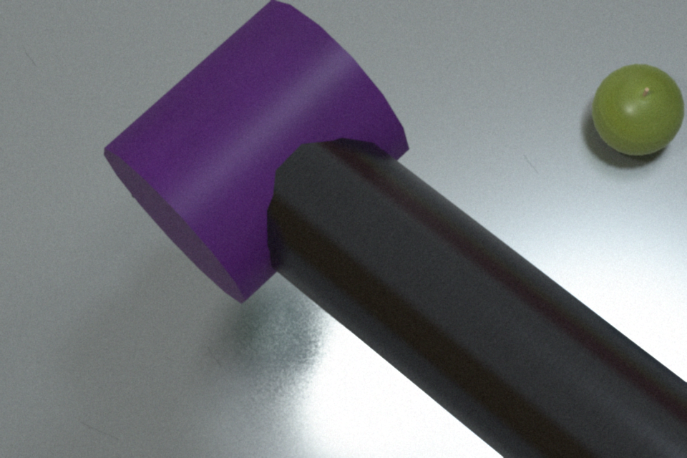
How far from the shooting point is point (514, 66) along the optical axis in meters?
1.18

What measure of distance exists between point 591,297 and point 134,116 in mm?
333

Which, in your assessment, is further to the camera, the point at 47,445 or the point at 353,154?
the point at 47,445

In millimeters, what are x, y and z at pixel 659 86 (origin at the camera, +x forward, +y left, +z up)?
(1114, -206, 93)

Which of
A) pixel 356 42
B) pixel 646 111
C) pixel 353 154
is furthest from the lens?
pixel 356 42

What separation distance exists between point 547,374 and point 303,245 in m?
0.11

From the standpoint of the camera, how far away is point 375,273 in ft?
2.09

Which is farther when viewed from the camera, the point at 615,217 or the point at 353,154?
the point at 615,217

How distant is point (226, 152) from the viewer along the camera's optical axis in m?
0.65

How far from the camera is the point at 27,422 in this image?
1115mm

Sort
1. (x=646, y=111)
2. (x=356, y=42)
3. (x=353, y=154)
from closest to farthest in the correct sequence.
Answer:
1. (x=353, y=154)
2. (x=646, y=111)
3. (x=356, y=42)

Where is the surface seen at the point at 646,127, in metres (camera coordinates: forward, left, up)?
(1.112, -0.197, 0.066)

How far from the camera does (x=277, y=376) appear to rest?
112.1cm

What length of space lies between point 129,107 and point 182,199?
0.54 meters

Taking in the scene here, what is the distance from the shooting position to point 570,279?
1.14 meters

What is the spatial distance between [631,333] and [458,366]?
1.725 feet

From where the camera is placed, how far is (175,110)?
66.4cm

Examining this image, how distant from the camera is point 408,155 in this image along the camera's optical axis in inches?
45.72

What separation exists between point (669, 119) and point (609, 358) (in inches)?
20.91

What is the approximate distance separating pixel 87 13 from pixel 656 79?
1.293 feet

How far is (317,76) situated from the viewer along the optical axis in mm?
659

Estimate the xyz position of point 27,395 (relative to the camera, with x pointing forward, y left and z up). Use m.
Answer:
(1.119, 0.207, -0.109)

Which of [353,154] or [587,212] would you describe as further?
[587,212]
